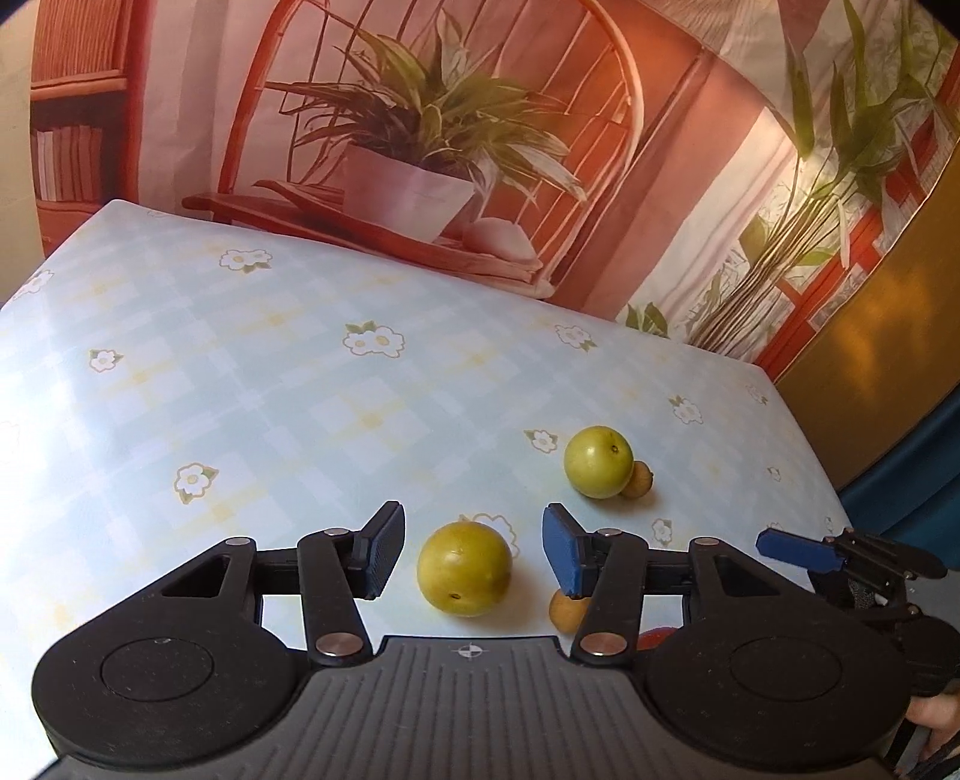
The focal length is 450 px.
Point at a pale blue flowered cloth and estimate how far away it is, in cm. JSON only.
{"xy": [239, 390], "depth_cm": 24.7}
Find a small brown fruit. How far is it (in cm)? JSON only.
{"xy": [639, 480], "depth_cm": 29.4}
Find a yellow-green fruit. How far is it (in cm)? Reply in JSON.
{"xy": [463, 567], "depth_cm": 18.9}
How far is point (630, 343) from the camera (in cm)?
46.3
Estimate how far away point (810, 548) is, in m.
0.199
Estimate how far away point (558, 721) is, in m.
0.045
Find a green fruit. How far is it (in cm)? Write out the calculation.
Location: (598, 462)
Edges: (567, 478), (630, 447)
Size in the image = √((630 - 567)² + (478 - 447)²) = 70 px
Actual size ≈ 4.6 cm
Distance = focal length × actual size / size in the image = 450 × 4.6 / 70 = 29.6 cm
